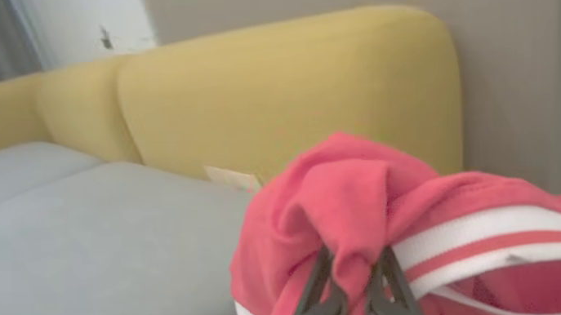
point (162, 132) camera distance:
52.9 inches.
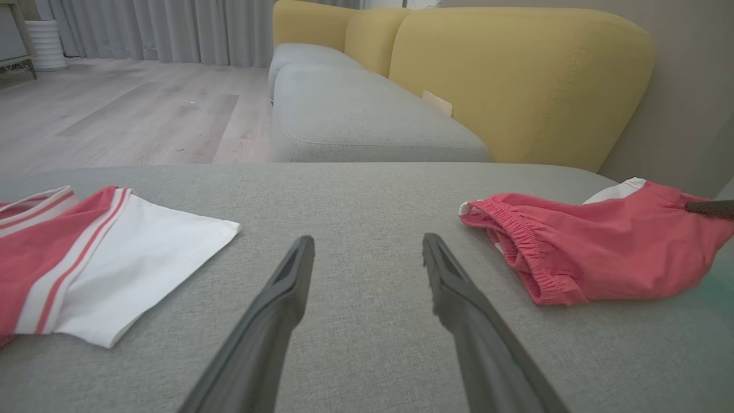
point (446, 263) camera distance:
3.5 inches.
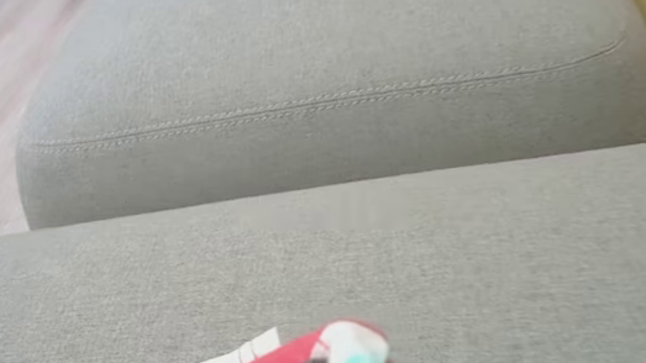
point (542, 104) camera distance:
18.7 inches.
